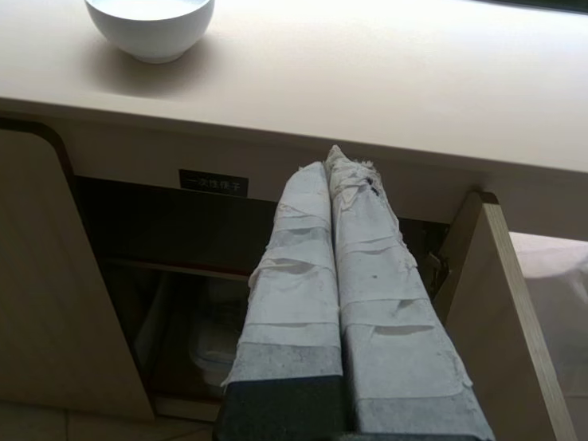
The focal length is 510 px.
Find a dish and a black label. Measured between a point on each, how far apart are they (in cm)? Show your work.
Dish: at (149, 6), depth ≈ 49.6 cm
Black label: at (213, 183), depth ≈ 49.4 cm
Gap across the image ≈ 18.2 cm
Depth gap = 49.6 - 49.4 = 0.2 cm
Distance = sqrt(gap across the image^2 + depth gap^2) = sqrt(18.2^2 + 0.2^2) = 18.2 cm
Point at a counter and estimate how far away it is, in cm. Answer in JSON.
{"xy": [332, 75], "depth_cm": 48.3}
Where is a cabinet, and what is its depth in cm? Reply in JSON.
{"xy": [165, 289], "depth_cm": 108.6}
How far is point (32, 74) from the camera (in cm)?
44.9
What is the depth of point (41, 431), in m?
1.131
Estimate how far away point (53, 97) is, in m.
0.433
